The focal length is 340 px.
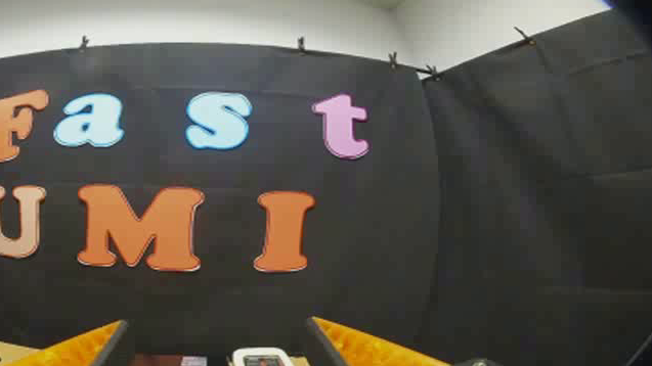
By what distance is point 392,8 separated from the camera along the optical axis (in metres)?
2.217

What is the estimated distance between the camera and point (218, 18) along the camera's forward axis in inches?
64.37

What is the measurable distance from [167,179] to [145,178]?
66mm

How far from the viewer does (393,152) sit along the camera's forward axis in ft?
3.901

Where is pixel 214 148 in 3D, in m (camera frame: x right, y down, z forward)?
(-0.333, -0.123, 0.970)

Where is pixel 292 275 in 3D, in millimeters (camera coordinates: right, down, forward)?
(-95, 328, 1002)

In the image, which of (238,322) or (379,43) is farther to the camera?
(379,43)

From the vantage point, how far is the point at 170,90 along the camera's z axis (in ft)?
3.114

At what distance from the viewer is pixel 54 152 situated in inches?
30.88

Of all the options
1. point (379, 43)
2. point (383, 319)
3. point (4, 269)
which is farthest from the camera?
point (379, 43)

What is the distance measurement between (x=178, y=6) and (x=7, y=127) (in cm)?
128.6

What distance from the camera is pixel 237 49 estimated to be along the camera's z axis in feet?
3.457

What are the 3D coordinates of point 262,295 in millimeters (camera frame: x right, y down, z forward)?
(-180, 397, 960)

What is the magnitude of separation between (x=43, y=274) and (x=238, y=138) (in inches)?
31.88

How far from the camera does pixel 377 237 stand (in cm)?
111.9

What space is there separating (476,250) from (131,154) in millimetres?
1209

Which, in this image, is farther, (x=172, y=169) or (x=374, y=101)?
(x=374, y=101)

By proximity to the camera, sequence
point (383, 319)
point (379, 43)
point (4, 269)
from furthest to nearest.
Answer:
point (379, 43) > point (383, 319) > point (4, 269)

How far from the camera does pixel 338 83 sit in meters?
1.163

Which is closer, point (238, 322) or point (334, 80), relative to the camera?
point (238, 322)

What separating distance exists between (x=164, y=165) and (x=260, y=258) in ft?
1.436

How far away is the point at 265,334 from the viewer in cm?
94.5

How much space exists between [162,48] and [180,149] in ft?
1.426
